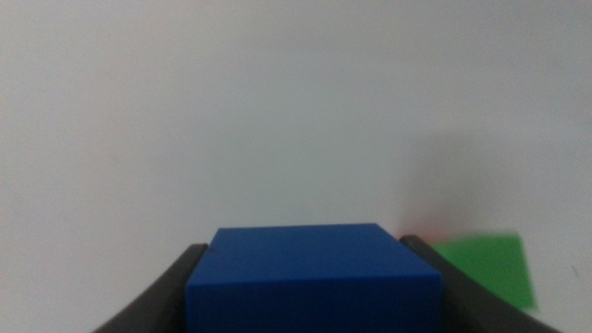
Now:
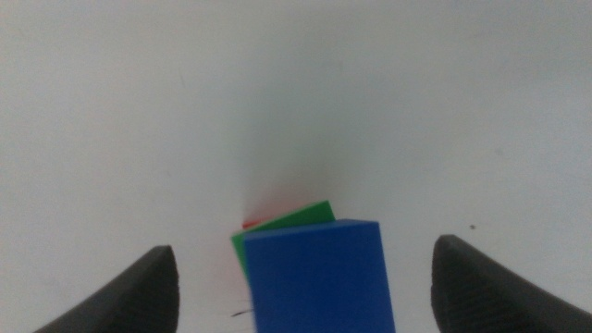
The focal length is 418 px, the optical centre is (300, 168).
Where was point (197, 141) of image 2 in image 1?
[372, 165]
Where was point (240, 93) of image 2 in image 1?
[410, 131]
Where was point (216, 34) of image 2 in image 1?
[396, 81]
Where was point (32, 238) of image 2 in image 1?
[239, 221]
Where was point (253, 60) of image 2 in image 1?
[423, 106]
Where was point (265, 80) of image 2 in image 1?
[431, 123]
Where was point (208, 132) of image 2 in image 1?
[381, 159]
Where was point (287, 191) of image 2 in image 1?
[438, 217]
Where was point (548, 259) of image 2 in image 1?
out of view
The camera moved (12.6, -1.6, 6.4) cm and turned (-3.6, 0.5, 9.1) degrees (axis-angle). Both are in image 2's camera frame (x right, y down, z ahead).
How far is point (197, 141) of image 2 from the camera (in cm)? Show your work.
In image 1: (372, 165)
Lens distortion: small
With the camera's turn undone = (372, 165) rotated by (3.6, -0.5, -9.1) degrees = (365, 128)
Disparity in x = 365 − 197 = 168 px
Pixels from centre = 365 − 300 = 65 px
Depth = (focal length × move right − pixels from centre × move ahead) / disparity = (418 × 12.6 − 65 × 6.4) / 168 = (5266.8 − 416) / 168 = 4850.8 / 168 = 28.9 cm
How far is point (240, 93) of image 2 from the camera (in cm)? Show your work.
In image 1: (410, 131)
Lens distortion: small
With the camera's turn undone = (410, 131) rotated by (3.6, -0.5, -9.1) degrees = (398, 88)
Disparity in x = 398 − 240 = 158 px
Pixels from centre = 398 − 300 = 98 px
Depth = (focal length × move right − pixels from centre × move ahead) / disparity = (418 × 12.6 − 98 × 6.4) / 158 = (5266.8 − 627.2) / 158 = 4639.6 / 158 = 29.4 cm
